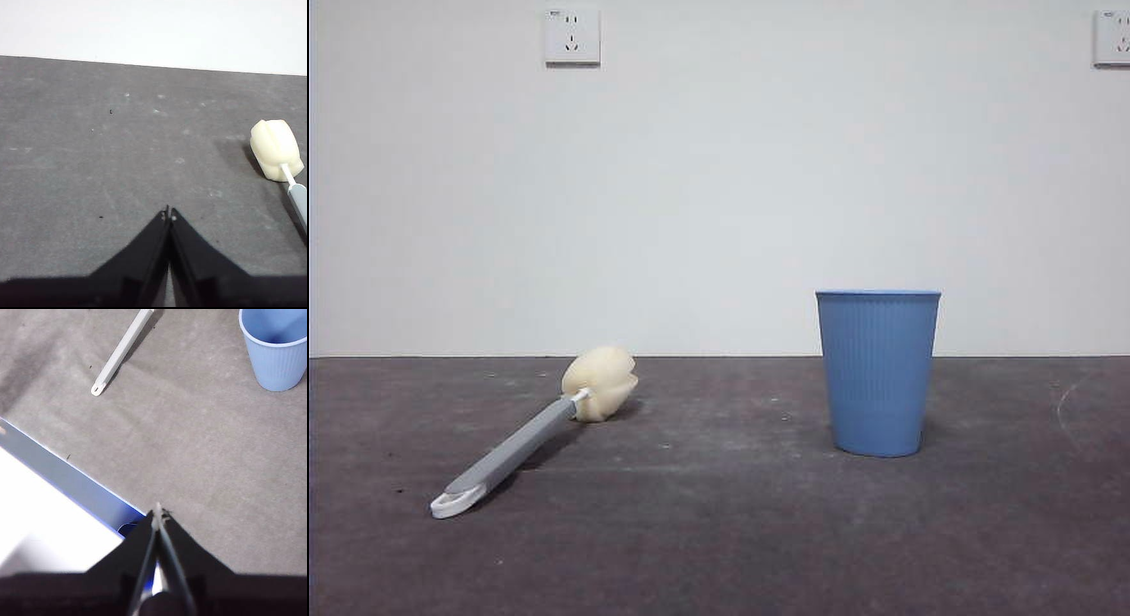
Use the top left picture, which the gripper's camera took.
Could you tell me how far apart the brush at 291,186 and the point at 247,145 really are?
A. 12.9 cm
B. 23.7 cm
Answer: A. 12.9 cm
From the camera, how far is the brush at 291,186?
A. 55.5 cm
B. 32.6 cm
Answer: B. 32.6 cm
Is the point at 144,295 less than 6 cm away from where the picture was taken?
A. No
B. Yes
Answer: A. No
